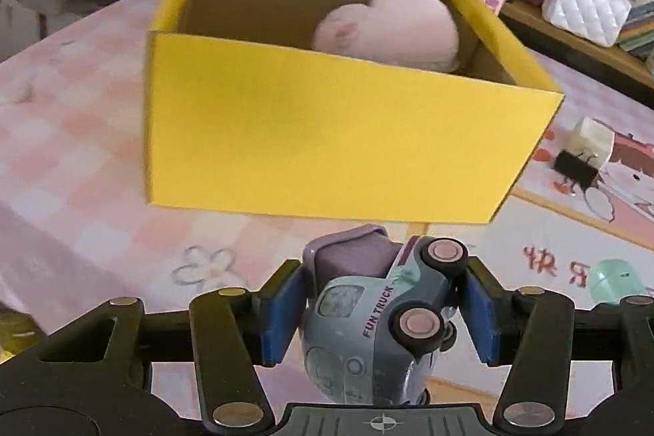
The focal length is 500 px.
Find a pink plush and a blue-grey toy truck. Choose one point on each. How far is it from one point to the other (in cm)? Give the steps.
Pink plush: at (390, 26), depth: about 34.8 cm
Blue-grey toy truck: at (376, 321), depth: about 11.4 cm
Gap across the image: about 13.0 cm
Depth gap = 34.8 - 11.4 = 23.4 cm
Total distance = sqrt(gap across the image^2 + depth gap^2) = sqrt(13.0^2 + 23.4^2) = 26.8 cm
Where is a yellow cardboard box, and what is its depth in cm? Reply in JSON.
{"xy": [331, 136], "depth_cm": 27.0}
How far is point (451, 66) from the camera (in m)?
0.377
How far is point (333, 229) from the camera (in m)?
0.310
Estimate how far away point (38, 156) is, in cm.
27.0
